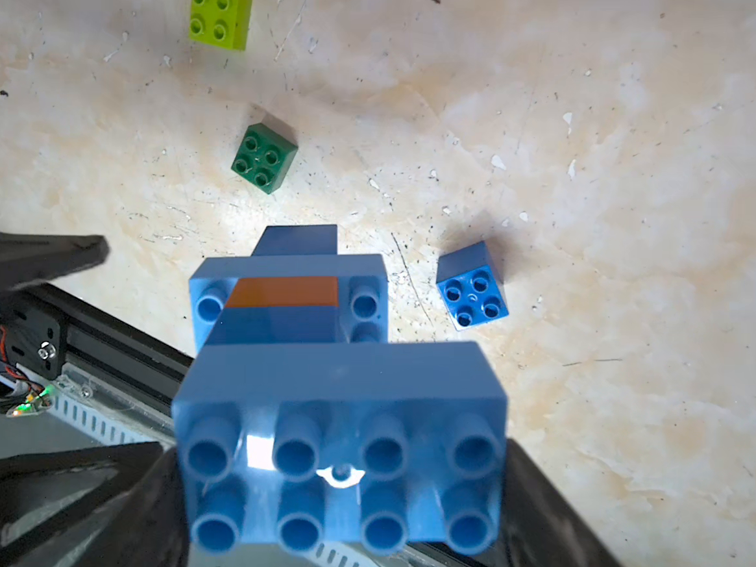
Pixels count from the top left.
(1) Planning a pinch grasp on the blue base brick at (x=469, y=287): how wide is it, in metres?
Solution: 0.031m
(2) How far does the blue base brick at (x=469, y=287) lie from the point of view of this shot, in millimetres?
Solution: 252mm
